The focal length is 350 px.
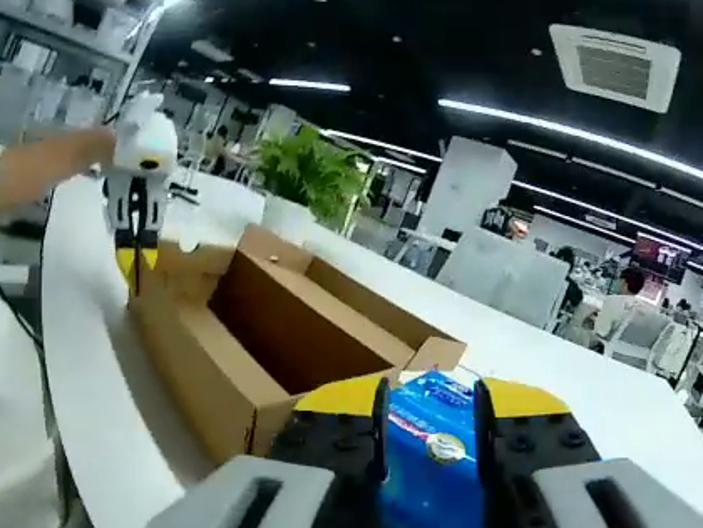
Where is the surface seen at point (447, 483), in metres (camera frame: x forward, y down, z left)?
(0.138, 0.105, -0.039)

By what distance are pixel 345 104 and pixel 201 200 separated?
4.521m

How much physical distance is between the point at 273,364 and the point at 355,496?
0.349m

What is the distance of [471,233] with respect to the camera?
1.335 metres

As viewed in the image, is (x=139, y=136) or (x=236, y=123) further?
(x=236, y=123)

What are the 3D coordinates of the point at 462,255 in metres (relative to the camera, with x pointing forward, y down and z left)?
(1.325, -0.029, -0.432)

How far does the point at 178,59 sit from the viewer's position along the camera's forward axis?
5059mm

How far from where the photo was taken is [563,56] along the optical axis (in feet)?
6.378

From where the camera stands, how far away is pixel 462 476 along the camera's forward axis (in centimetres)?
13.5

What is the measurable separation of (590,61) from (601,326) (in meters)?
2.028

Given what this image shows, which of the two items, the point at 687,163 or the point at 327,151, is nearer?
the point at 327,151

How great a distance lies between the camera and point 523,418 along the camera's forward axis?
8.0 cm

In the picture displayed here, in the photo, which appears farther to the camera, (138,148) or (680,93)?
(680,93)

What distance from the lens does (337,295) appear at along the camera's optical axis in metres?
0.545

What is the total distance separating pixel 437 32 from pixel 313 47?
1.996 meters

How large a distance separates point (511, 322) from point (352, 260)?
0.541 metres

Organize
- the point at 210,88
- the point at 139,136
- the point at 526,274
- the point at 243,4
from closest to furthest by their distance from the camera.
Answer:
1. the point at 139,136
2. the point at 526,274
3. the point at 243,4
4. the point at 210,88

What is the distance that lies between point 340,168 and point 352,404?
0.891m

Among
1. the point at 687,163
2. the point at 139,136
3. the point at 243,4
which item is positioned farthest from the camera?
the point at 243,4

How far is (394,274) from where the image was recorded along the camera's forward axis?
1159 mm

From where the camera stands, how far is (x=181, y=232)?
2.398 feet

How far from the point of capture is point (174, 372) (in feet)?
0.876

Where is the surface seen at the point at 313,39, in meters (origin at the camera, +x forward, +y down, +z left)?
(3.740, -2.740, 0.592)
